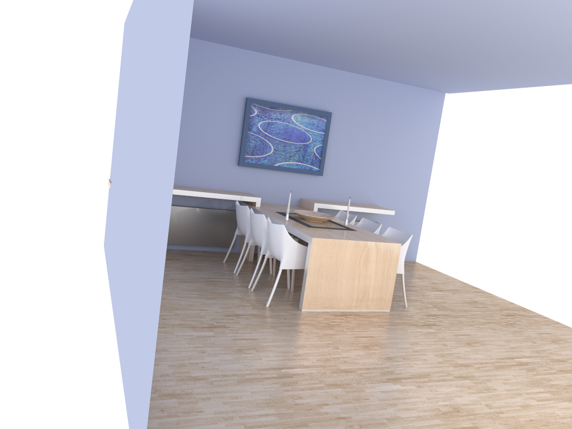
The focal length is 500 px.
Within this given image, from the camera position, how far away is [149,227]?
7.83 ft

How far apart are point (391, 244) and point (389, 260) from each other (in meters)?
0.16

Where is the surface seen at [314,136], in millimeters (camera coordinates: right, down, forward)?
(394, -1089, 6924)

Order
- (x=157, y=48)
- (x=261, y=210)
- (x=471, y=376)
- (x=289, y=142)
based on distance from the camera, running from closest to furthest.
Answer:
(x=157, y=48), (x=471, y=376), (x=261, y=210), (x=289, y=142)

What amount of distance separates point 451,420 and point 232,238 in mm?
4187

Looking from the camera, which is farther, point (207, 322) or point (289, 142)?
point (289, 142)

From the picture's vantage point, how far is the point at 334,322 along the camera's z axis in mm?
4541

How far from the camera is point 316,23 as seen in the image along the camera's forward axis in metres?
4.65

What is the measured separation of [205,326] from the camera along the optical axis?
4000 millimetres

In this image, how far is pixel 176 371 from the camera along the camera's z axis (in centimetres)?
317

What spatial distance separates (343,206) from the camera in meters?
6.84

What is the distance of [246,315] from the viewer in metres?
4.40

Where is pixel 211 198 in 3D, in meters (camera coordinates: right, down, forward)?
(-0.92, -0.20, 6.13)

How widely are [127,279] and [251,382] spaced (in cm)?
103

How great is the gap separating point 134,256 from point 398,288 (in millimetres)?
4013

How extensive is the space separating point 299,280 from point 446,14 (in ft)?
10.7

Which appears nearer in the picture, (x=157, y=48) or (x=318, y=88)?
(x=157, y=48)

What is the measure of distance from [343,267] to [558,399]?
204 cm

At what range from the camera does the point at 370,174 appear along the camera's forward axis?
7.44 m

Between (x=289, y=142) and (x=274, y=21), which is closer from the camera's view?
(x=274, y=21)

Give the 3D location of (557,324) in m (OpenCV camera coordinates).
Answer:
(3.01, 1.22, 5.49)

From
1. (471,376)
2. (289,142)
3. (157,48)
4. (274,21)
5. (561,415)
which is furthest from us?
(289,142)

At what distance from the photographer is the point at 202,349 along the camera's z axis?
3.56 metres
